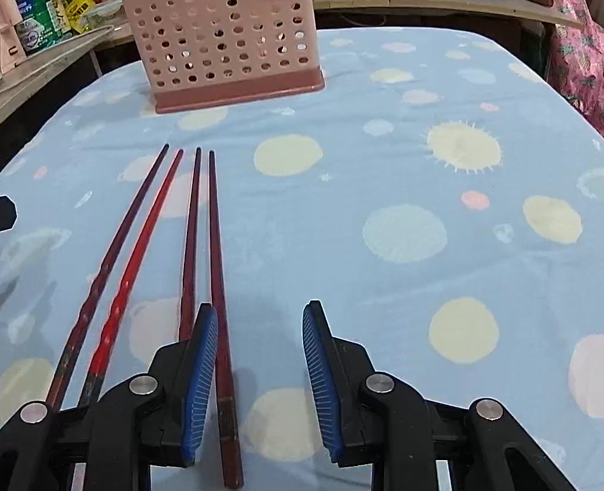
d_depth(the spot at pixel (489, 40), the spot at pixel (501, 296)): 290 mm
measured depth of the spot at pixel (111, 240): 228 mm
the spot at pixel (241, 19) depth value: 290 mm
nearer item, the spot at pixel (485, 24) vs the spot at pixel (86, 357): the spot at pixel (86, 357)
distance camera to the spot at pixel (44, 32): 630 mm
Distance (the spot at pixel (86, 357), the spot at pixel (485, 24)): 924 mm
